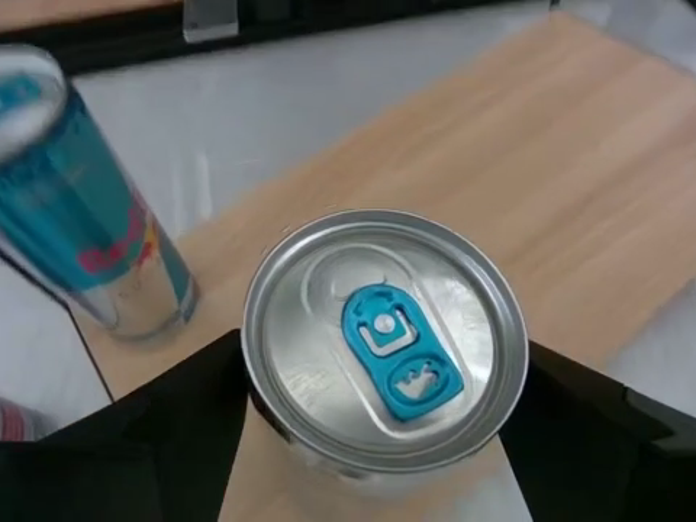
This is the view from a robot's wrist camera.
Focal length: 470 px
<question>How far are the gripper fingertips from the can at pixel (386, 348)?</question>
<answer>It measures 0.9 inches.</answer>
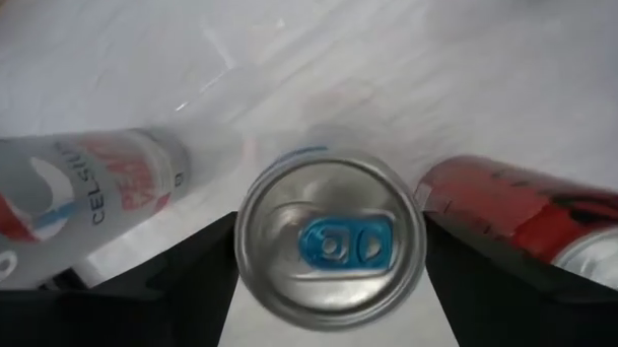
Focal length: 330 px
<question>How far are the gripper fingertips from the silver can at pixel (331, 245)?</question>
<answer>It measures 0.8 inches.</answer>
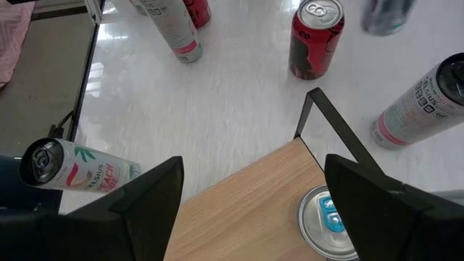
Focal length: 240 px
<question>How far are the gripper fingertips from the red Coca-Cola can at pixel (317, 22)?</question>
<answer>It measures 9.7 inches.</answer>
